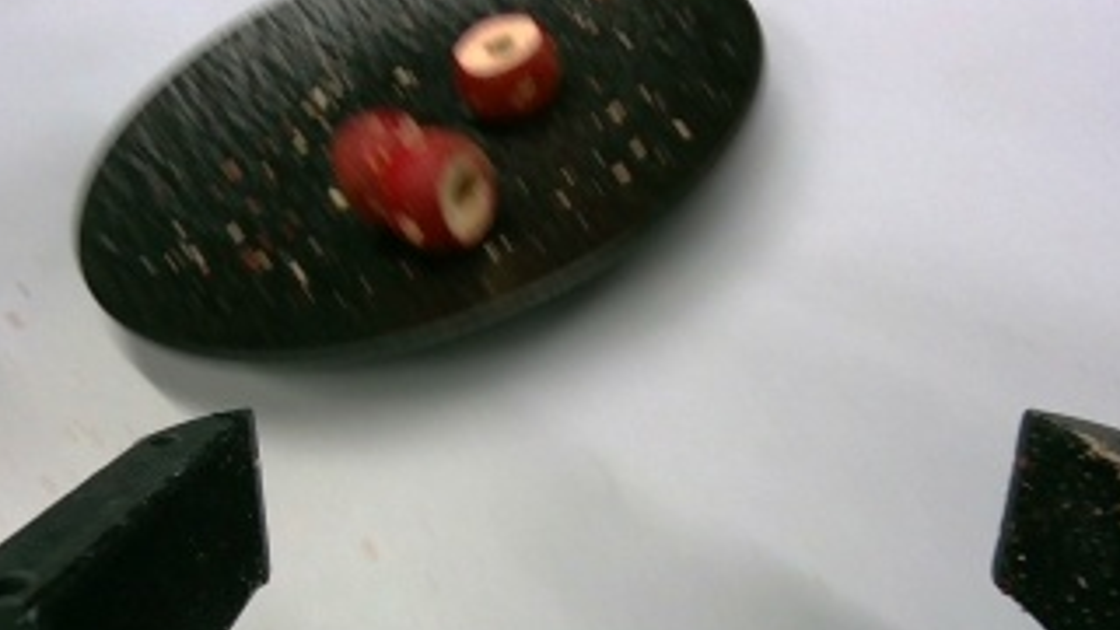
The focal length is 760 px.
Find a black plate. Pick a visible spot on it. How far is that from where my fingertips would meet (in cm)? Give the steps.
Where the fingertips would meet: pixel (618, 407), depth ≈ 11.2 cm
Black plate: pixel (232, 264), depth ≈ 21.1 cm
Ahead = object depth - fingertip depth = 21.1 - 11.2 = 9.9 cm
Right of the fingertips ≈ -9.9 cm
Down from the fingertips ≈ -3.4 cm
Distance = √(ahead² + right² + down²) = √(9.9² + (-9.9)² + (-3.4)²) = 14.4 cm
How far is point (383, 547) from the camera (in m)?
0.161
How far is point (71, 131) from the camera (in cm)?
31.3
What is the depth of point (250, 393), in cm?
19.8
